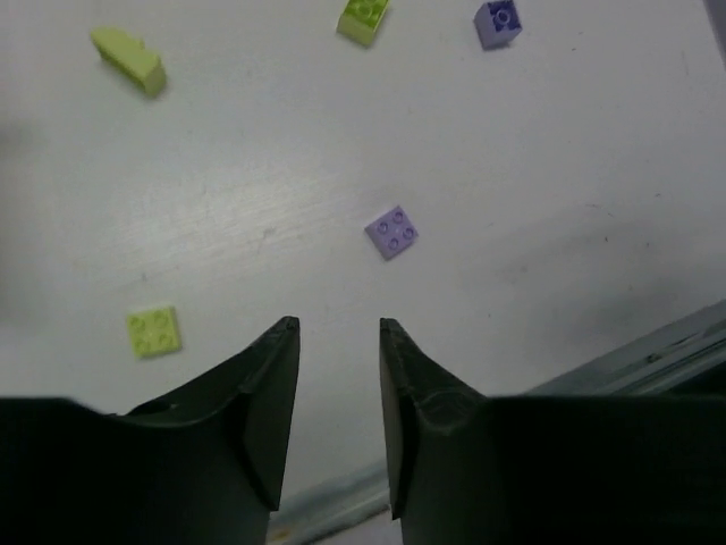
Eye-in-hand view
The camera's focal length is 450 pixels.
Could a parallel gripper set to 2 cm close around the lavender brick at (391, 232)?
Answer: No
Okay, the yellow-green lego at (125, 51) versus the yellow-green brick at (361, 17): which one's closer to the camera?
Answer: The yellow-green lego, by the look of it.
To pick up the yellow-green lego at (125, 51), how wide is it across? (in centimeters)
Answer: Around 2.7 cm, I'd say.
